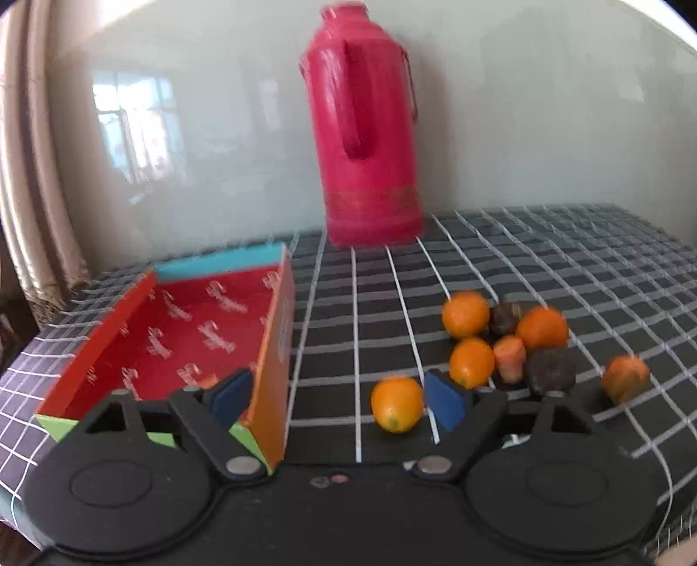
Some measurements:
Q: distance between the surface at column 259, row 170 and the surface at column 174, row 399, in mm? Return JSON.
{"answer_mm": 513}
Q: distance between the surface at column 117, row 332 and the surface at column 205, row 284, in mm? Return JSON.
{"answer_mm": 118}
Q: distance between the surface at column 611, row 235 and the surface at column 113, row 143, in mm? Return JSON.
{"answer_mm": 920}
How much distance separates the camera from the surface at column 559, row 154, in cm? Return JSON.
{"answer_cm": 48.7}
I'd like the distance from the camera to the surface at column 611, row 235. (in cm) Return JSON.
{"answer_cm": 37.6}
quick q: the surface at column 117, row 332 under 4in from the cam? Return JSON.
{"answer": false}
